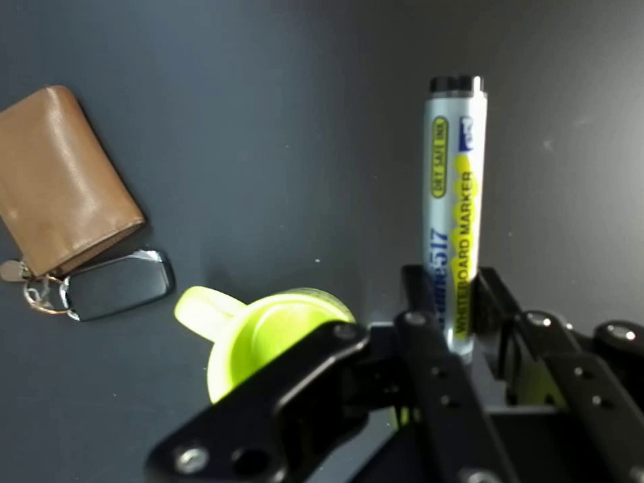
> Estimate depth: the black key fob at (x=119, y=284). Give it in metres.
Somewhere near 0.352 m.
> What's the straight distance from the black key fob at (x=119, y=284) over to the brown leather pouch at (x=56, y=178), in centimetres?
8.0 cm
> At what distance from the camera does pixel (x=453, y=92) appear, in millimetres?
144 mm or so.
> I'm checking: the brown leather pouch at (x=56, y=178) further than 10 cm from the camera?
yes
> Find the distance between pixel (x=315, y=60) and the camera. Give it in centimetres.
Estimated at 36.6 cm.
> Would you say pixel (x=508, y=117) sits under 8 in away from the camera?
no
